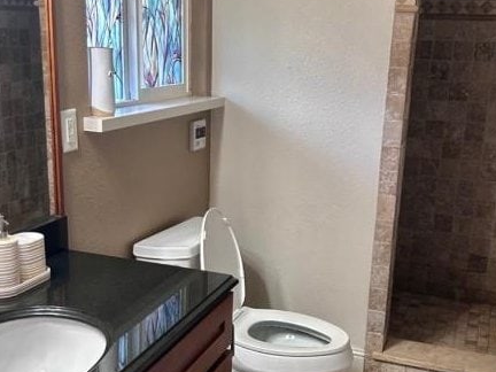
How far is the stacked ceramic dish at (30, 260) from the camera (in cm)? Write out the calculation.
Endpoints: (29, 231), (34, 278)
Physical span ≈ 12.2 cm
Span in pixels = √((34 - 29)² + (278 - 231)²) = 47 px
Focal length ≈ 670 px
Distance from the camera = focal length × physical span / span in pixels = 670 × 12.2 / 47 = 173.9 cm
